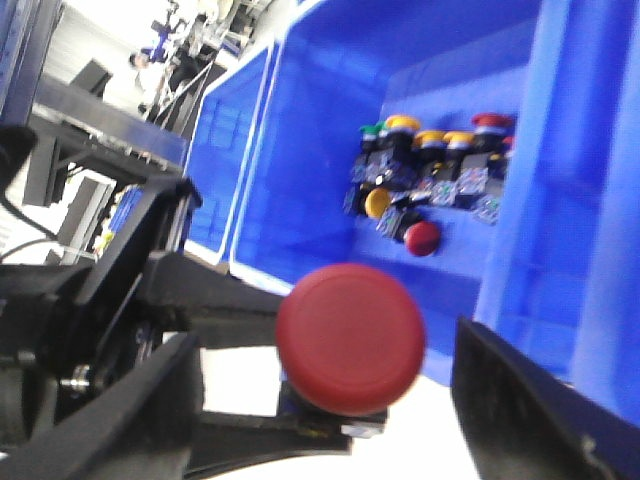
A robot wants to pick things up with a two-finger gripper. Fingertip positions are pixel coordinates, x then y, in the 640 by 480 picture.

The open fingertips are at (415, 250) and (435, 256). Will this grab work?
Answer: Yes

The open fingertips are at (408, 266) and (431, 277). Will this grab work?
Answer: No

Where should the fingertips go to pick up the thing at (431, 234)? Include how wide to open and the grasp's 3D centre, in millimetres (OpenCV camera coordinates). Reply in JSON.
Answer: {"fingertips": [[424, 265], [433, 217]], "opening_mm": 53, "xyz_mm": [119, 13, 522]}

